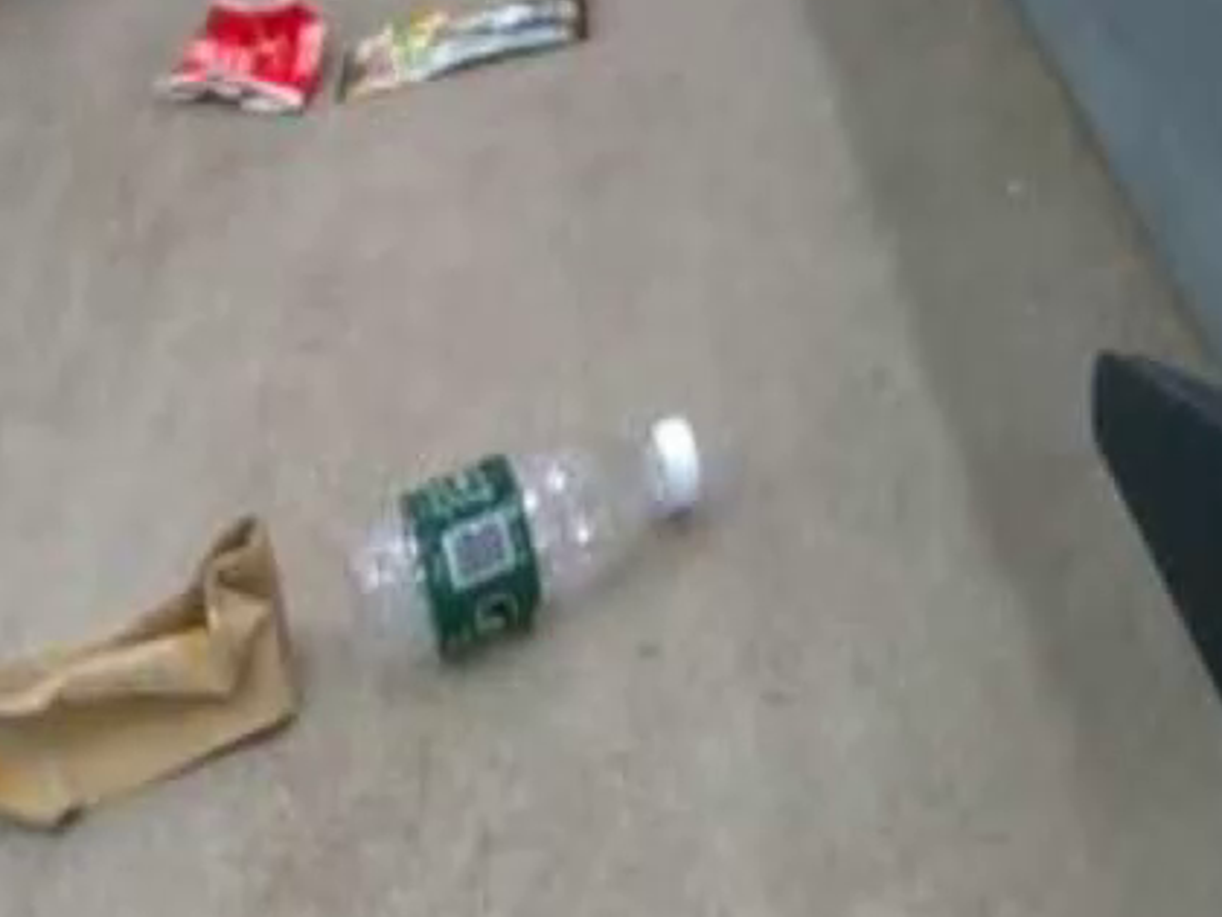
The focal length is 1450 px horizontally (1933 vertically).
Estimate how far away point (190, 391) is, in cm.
94.5
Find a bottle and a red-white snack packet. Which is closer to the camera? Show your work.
Bottle: pixel (487, 542), depth ≈ 68.1 cm
Red-white snack packet: pixel (257, 53), depth ≈ 122.0 cm
Depths: 68.1 < 122.0
Closer: bottle
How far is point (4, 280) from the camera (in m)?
1.134
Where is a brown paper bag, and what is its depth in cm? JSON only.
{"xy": [62, 732], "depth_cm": 70.8}
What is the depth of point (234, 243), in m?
1.062
